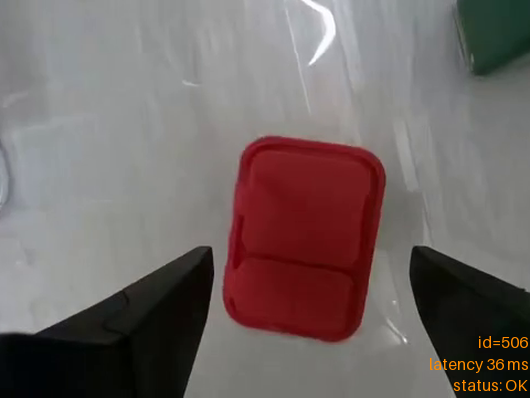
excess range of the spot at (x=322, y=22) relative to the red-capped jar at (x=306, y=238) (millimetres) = 75
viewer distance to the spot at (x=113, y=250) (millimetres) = 217
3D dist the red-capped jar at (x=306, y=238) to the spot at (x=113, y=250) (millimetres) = 148
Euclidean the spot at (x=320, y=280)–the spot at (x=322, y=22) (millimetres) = 140
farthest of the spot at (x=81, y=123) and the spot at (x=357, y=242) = spot at (x=81, y=123)
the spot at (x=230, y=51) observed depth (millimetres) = 196
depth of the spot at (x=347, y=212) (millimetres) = 110
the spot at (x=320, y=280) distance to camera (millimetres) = 113
